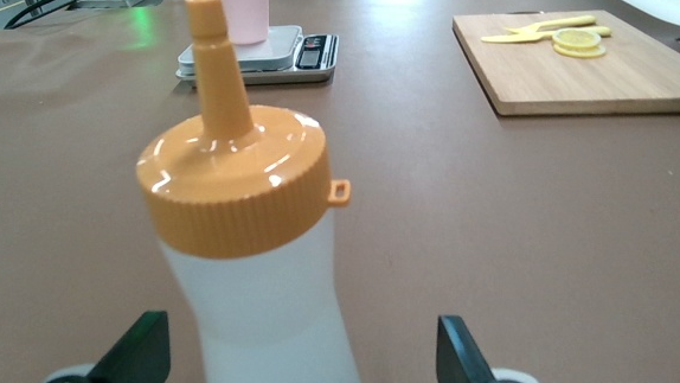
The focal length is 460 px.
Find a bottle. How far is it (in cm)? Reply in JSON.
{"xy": [242, 193], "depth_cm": 10.7}
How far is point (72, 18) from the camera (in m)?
0.954
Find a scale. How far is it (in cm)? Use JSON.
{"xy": [292, 57], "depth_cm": 56.9}
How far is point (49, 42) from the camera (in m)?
0.811
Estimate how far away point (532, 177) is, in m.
0.373
